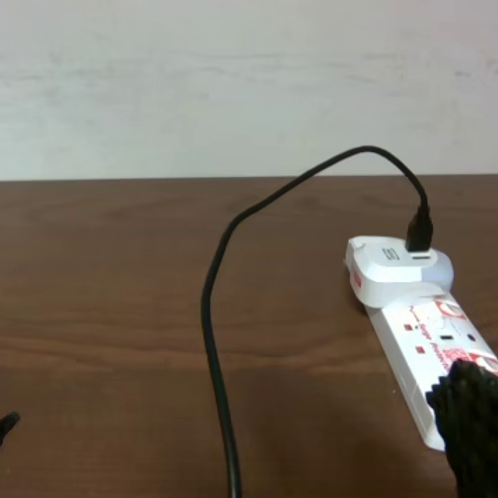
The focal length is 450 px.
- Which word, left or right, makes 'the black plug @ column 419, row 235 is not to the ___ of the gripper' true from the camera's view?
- Left
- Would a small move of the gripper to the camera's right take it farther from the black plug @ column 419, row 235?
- No
